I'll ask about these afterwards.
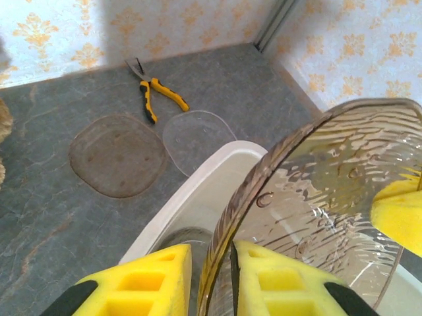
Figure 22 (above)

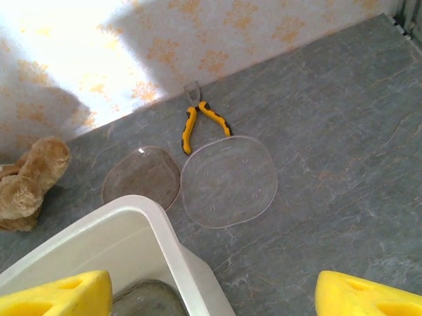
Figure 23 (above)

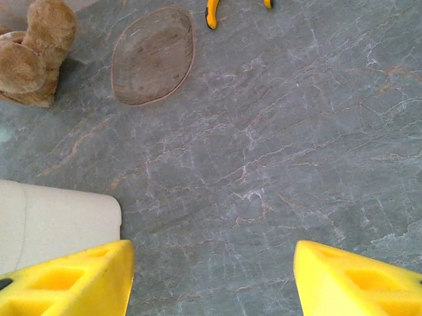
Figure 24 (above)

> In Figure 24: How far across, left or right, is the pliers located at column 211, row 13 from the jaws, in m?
left 0.004 m
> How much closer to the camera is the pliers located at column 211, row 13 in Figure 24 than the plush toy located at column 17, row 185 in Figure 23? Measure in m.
0.099 m
